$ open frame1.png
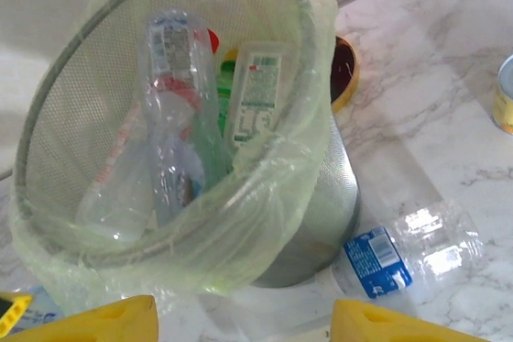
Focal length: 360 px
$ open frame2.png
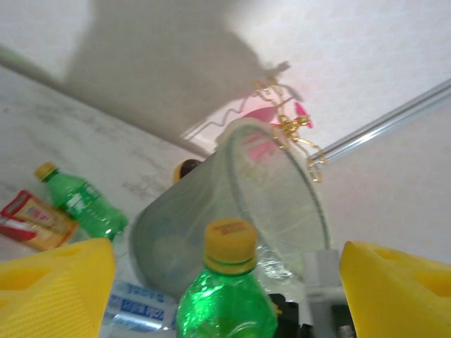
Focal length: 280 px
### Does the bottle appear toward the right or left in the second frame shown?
Left

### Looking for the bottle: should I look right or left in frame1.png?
Right

